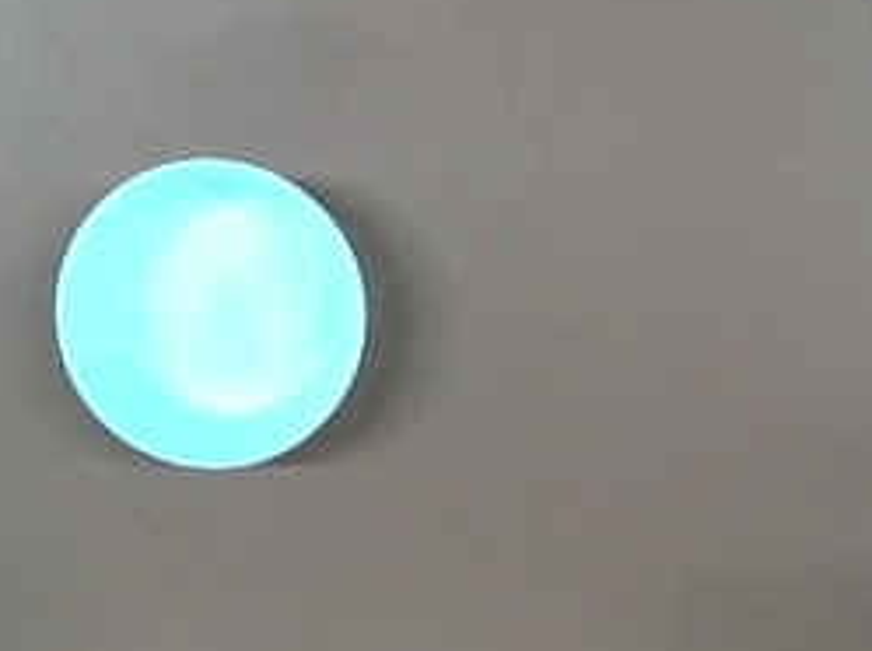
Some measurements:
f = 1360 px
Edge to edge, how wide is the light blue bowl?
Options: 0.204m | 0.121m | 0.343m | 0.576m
0.121m
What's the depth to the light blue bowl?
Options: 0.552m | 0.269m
0.552m
